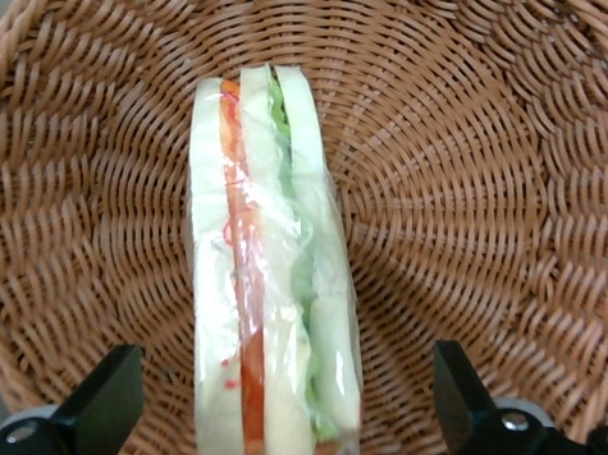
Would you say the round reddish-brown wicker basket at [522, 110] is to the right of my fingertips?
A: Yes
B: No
A
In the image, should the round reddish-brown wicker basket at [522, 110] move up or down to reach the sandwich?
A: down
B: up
A
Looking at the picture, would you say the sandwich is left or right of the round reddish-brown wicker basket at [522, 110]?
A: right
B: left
B
